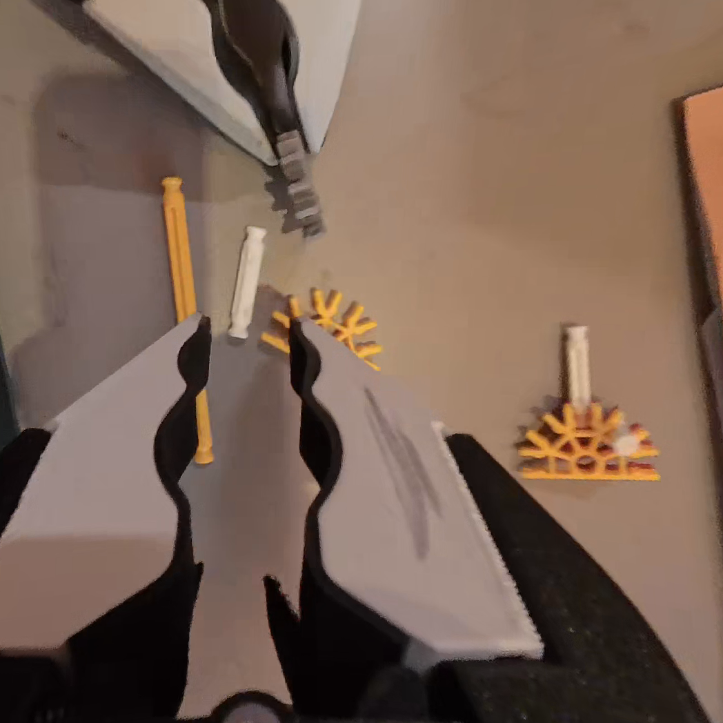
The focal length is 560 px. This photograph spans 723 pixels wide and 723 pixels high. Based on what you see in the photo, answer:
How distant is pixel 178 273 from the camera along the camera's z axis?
159 millimetres

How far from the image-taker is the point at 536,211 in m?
0.190

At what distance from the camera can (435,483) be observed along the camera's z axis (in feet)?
0.291

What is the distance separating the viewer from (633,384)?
0.208 metres

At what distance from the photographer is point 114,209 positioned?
156mm

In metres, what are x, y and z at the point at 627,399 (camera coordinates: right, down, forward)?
(0.085, 0.014, 0.209)

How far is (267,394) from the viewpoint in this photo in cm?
17.6

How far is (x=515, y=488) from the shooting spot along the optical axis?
0.297 feet

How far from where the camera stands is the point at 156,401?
0.314 feet

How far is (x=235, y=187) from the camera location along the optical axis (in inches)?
6.48
